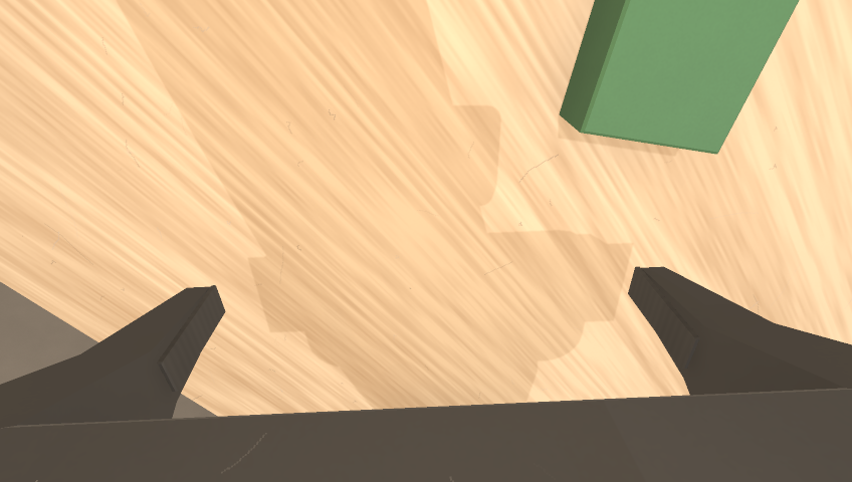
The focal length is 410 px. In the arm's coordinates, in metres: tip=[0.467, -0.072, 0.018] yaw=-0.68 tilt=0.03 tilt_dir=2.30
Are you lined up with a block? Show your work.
Block: pixel (671, 68)
Going straight down, the gripper lands at: (426, 201)
Gap right in the picture ≈ 0.063 m
Gap up in the picture ≈ 0.046 m
Picture right, in the arm's axes = (cos(yaw), sin(yaw)) = (cos(-0.68), sin(-0.68)) = (0.778, -0.629)
Picture up, in the arm's axes = (-sin(yaw), cos(yaw)) = (0.629, 0.778)
Move = gap right · picture right + gap up · picture up = 0.063 · (0.778, -0.629) + 0.046 · (0.629, 0.778) = (0.078, -0.004) m
Goal = tip + move = (0.467, -0.072) + (0.078, -0.004) = (0.545, -0.076) m
Length of the move = √(0.078² + (-0.004)²) = 0.078 m
Lined up (within 0.02 m)? 0.078 ≥ 0.02, so no
